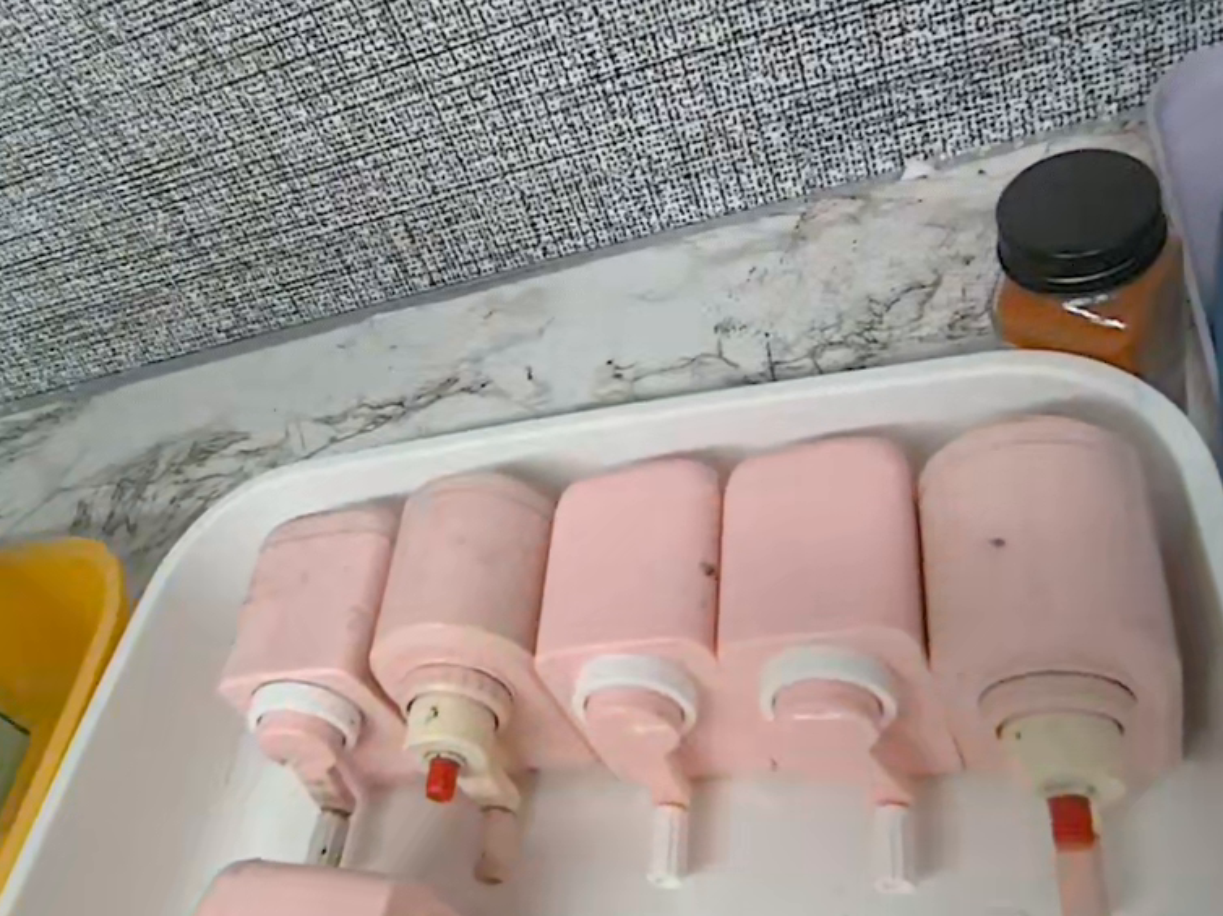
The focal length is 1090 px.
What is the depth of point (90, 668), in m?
0.396
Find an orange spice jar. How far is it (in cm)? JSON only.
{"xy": [1087, 253], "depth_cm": 29.3}
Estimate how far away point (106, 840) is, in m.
0.370
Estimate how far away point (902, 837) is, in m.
0.299
